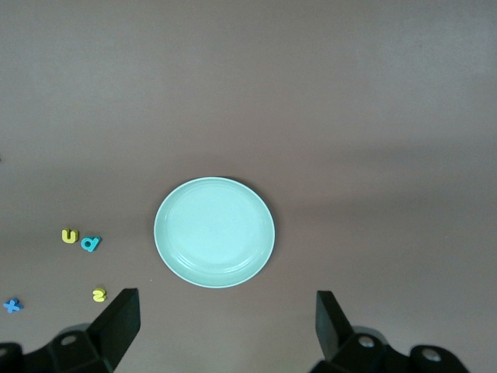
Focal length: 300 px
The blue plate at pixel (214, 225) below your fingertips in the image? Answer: no
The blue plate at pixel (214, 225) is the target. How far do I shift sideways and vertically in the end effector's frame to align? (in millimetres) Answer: left 47 millimetres, then down 45 millimetres
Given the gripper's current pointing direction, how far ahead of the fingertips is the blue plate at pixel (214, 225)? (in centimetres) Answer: 35 centimetres
